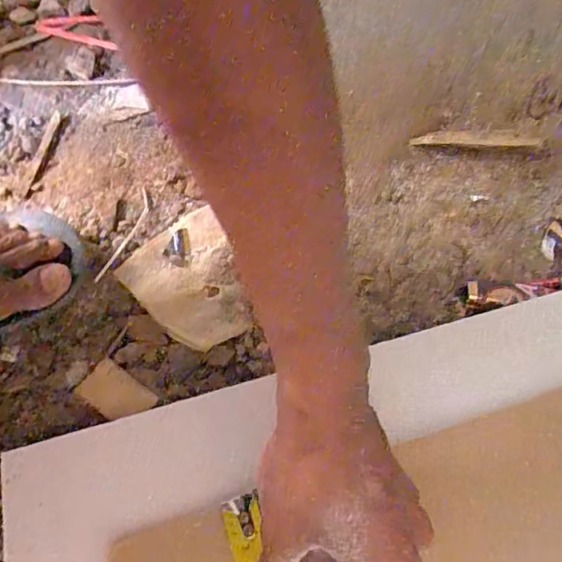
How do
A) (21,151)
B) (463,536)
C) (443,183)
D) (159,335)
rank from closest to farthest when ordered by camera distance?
(463,536) < (159,335) < (443,183) < (21,151)

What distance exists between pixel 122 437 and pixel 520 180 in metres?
0.400

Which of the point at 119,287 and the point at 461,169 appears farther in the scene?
the point at 461,169

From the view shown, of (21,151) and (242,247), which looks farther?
(21,151)

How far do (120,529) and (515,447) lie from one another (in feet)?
0.816

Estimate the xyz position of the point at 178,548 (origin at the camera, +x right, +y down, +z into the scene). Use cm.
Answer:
(-6.1, 15.9, 31.0)

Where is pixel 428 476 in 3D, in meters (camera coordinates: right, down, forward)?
(0.090, 0.120, 0.319)

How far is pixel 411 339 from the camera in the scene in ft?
1.218

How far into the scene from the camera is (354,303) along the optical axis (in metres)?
0.418

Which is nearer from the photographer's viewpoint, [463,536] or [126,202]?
[463,536]

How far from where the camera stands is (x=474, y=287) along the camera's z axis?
395 millimetres

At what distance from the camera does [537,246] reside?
437 millimetres

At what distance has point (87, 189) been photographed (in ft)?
1.622

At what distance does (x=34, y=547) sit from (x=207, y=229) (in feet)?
0.854

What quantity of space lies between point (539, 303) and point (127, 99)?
0.431 m

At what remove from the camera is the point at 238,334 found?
1.345ft

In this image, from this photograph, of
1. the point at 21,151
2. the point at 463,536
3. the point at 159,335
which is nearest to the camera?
the point at 463,536

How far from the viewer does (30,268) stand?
39.7cm

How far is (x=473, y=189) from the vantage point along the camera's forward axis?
1.545 ft

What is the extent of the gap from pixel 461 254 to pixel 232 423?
23.8 cm

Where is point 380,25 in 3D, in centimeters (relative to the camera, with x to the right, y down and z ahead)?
(14.2, -36.3, 74.1)

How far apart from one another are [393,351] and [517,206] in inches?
7.86

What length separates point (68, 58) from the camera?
1.846 feet
